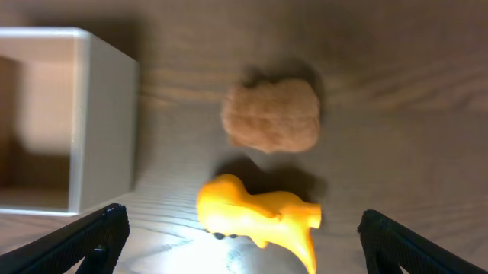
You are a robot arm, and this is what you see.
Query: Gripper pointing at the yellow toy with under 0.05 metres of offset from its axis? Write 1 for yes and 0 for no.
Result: 0
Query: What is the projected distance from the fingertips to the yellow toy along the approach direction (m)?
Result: 0.124 metres
